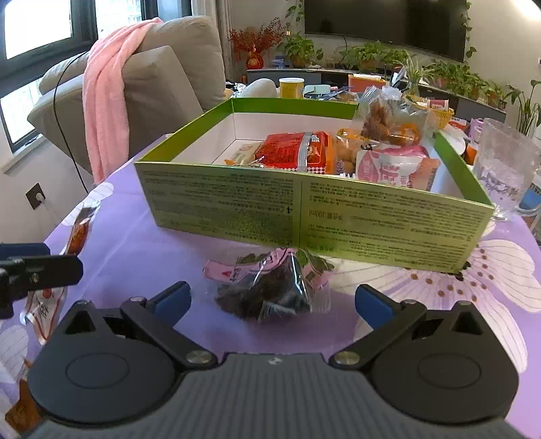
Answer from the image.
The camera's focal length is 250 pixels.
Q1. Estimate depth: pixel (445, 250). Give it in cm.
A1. about 15.1 cm

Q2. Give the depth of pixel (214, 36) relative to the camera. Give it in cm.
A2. about 42.4 cm

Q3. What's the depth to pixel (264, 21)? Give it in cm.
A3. about 177.0 cm

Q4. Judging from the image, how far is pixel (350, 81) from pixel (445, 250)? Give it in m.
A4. about 1.056 m

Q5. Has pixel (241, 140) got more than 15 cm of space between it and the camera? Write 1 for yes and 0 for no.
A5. 1

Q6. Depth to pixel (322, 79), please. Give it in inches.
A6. about 75.4 in

